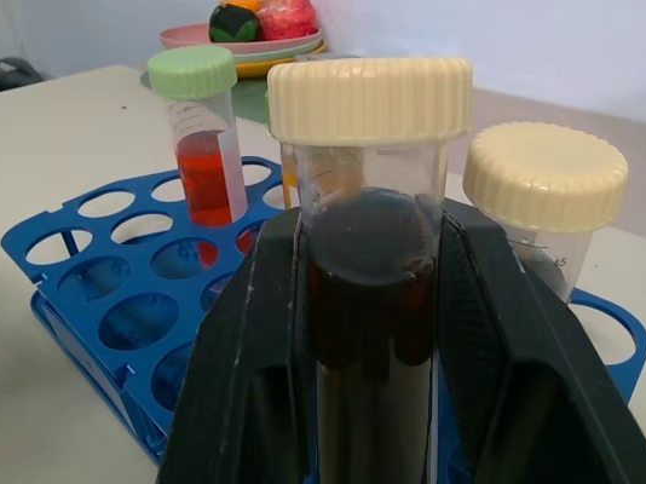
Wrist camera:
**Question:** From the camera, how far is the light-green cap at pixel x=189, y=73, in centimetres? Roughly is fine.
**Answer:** 17

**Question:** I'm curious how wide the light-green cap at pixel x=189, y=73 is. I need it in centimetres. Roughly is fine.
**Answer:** 3

